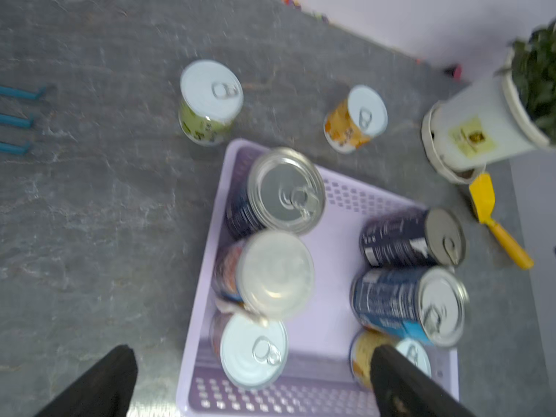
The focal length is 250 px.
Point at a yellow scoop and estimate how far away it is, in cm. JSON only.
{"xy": [480, 187], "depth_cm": 50.0}
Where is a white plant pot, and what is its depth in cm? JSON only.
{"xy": [482, 127], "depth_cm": 41.7}
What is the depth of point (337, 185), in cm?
33.7
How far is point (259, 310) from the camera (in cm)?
19.0
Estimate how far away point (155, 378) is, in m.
0.280
